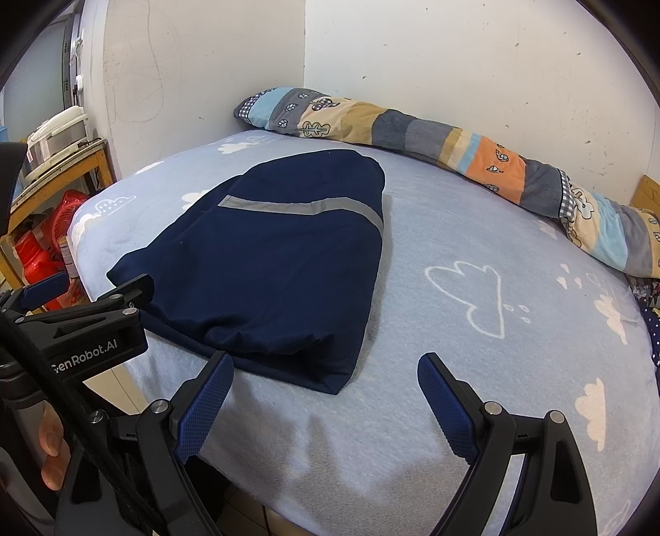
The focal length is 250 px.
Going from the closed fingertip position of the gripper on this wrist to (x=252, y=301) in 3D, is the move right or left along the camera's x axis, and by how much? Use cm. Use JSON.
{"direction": "left", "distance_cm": 6.0}

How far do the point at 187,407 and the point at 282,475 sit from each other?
13.2 cm

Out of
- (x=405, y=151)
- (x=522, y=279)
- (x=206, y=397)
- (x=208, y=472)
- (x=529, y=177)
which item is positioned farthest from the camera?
(x=405, y=151)

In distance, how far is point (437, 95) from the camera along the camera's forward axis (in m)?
0.854

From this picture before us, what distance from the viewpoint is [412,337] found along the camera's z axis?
0.237m

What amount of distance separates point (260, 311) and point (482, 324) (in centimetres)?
23.8

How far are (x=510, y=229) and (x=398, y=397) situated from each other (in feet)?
1.505

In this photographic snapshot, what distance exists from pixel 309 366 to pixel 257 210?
0.628 feet

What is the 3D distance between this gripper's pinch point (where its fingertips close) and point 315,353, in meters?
0.051

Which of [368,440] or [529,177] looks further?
[529,177]

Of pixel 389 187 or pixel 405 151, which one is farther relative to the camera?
pixel 405 151

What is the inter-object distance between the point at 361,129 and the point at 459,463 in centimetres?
83.9

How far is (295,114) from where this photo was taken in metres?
0.757

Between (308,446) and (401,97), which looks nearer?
(308,446)

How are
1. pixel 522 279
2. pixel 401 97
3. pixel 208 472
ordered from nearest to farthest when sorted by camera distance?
pixel 208 472
pixel 522 279
pixel 401 97

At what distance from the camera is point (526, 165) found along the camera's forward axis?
0.508 metres

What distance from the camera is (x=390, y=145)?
0.678 m

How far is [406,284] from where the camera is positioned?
0.289 metres

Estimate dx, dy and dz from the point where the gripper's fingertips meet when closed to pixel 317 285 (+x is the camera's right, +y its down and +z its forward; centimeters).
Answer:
(-0.7, -3.5, 7.4)

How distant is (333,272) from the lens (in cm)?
21.4

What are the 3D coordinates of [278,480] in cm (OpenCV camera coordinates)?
(-3.5, 14.5, 14.4)

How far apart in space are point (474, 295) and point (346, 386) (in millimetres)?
201

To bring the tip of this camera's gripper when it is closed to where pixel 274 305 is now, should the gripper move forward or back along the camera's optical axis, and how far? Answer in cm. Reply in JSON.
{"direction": "forward", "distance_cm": 6.5}

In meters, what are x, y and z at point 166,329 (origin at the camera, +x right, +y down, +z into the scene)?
(-0.152, 0.043, 0.207)

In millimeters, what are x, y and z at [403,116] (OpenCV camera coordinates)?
(246, -527, 636)

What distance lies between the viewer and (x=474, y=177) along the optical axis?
577 millimetres

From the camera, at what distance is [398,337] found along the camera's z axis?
23.7 cm
